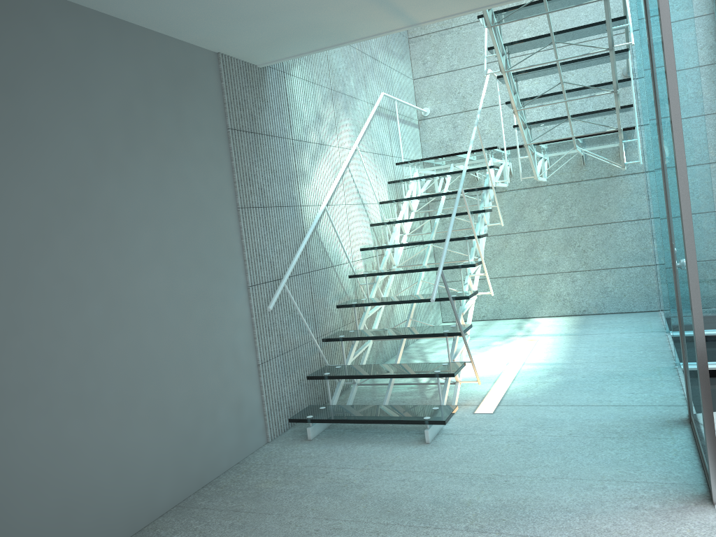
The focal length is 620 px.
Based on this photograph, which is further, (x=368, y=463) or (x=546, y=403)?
(x=546, y=403)

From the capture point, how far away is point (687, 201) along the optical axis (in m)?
1.98

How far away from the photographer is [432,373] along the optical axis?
10.2ft

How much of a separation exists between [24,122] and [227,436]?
1621 mm

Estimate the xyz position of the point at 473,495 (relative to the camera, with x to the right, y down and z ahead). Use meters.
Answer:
(0.43, 0.92, 2.30)

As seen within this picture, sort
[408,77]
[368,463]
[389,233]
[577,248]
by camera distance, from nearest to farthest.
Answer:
[368,463] < [389,233] < [577,248] < [408,77]

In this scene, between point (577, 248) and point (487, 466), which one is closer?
point (487, 466)

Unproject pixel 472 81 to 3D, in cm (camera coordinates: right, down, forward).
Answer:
(108, -157, 587)

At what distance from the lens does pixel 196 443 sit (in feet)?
8.83

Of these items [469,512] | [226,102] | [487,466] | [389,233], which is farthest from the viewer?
[389,233]

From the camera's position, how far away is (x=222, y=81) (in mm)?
3130

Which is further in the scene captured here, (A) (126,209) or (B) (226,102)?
(B) (226,102)

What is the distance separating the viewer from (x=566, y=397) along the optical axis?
3.32 metres

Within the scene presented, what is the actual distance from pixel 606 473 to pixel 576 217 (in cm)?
359

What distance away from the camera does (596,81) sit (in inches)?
214

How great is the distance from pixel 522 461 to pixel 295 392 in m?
1.38

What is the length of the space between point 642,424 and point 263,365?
1.83m

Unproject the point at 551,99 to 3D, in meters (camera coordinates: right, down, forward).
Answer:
(1.40, -1.07, 4.48)

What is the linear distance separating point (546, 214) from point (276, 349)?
3317 millimetres

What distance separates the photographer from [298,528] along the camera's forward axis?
2.20 m

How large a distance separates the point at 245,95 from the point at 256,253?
847mm

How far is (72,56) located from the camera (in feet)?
7.49

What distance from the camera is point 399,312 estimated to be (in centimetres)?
510
